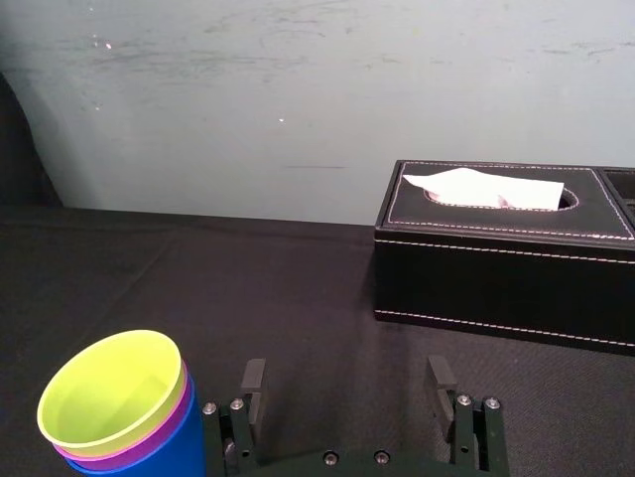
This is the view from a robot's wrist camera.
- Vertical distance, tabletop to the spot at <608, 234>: 9.6 centimetres
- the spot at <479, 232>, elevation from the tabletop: 9.6 centimetres
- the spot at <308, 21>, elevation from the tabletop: 19.1 centimetres
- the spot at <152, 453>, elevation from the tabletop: 8.6 centimetres
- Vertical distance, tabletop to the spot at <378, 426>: 0.0 centimetres
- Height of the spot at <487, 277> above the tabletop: 6.2 centimetres
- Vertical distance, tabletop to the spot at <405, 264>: 6.5 centimetres
